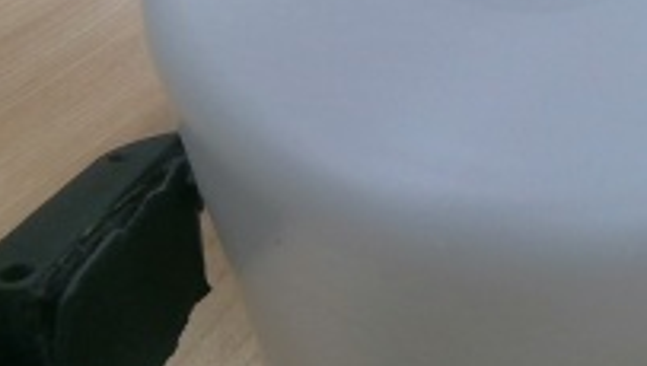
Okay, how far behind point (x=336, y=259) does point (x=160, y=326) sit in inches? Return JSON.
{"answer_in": 1.1}
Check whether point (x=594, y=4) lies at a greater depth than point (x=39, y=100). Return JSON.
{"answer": false}
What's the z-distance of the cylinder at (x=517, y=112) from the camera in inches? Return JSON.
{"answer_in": 2.1}
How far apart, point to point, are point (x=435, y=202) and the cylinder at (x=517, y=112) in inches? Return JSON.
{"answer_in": 0.4}
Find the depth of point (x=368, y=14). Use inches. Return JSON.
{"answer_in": 2.4}
